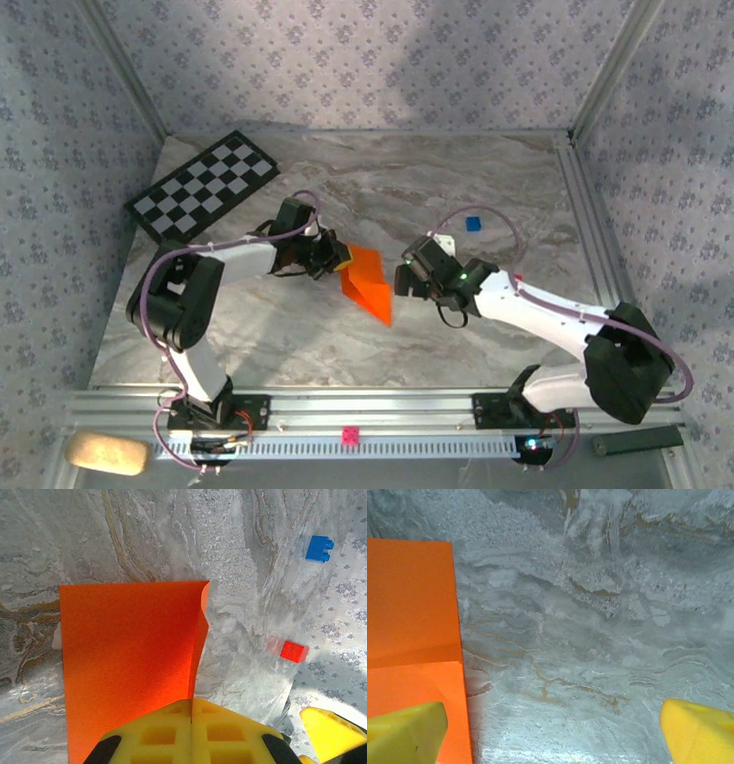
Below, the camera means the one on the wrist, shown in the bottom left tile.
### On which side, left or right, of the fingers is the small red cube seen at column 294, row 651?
right

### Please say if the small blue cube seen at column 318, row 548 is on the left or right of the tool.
right

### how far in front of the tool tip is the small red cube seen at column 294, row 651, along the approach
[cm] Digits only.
24.9

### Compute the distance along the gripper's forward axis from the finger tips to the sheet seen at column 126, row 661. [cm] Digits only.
2.8

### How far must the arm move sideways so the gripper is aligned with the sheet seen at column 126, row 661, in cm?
left 3.2

